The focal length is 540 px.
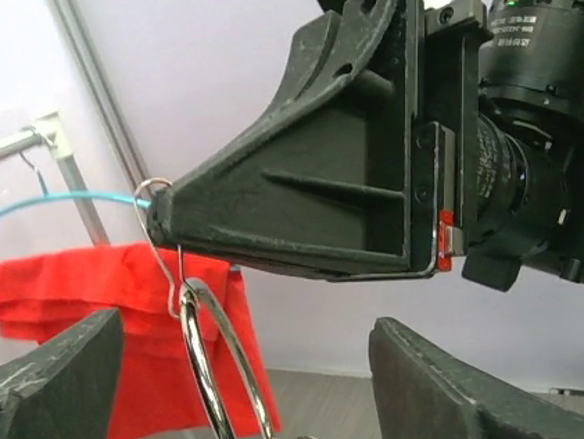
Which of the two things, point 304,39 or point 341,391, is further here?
point 341,391

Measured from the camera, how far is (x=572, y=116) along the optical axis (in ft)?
0.796

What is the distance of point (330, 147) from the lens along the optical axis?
178 millimetres

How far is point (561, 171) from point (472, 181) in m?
0.097

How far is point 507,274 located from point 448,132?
0.390ft

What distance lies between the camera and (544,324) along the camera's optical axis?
780 mm

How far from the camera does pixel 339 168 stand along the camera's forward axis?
0.588 feet

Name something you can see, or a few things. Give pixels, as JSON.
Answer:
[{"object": "ring", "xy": [225, 385]}]

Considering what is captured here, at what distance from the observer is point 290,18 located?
75.0cm

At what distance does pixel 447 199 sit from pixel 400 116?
3.2 cm

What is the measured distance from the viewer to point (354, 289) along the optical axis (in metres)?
0.893

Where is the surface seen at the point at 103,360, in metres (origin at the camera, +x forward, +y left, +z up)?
(0.126, 0.045, -0.034)

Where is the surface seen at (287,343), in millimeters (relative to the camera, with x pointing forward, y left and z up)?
(1009, 8, -233)

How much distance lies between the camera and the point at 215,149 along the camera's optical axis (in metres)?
0.892

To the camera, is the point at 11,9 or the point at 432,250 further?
the point at 11,9

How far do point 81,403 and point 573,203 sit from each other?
0.792ft

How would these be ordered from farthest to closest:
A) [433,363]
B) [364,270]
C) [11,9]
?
[11,9] > [364,270] > [433,363]

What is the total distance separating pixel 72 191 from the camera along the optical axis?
0.621 metres
